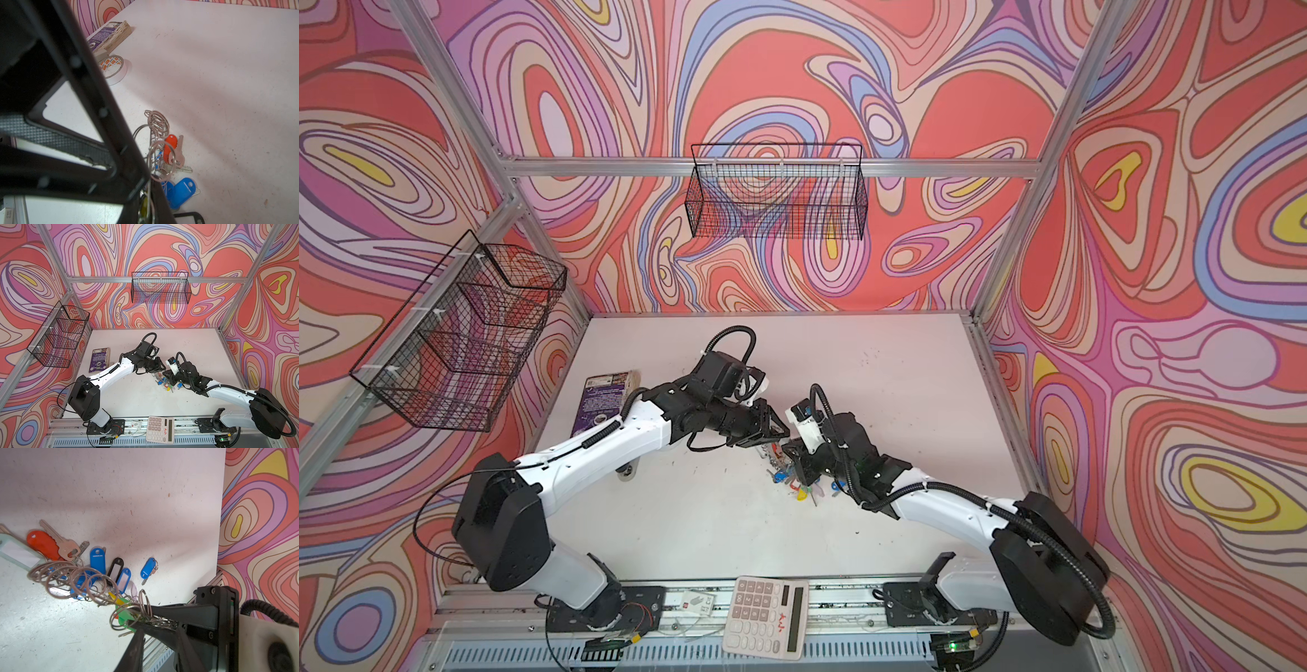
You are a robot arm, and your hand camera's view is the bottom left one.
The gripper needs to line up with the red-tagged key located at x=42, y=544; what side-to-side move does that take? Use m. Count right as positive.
-0.139
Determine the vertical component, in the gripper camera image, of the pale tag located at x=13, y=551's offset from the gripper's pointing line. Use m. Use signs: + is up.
0.033
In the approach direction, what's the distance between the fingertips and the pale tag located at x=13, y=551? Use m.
0.073
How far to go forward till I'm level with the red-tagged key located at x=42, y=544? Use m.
0.088
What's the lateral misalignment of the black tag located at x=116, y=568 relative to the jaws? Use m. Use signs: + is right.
-0.076
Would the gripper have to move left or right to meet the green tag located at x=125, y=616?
left
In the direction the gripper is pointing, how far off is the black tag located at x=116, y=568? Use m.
0.142
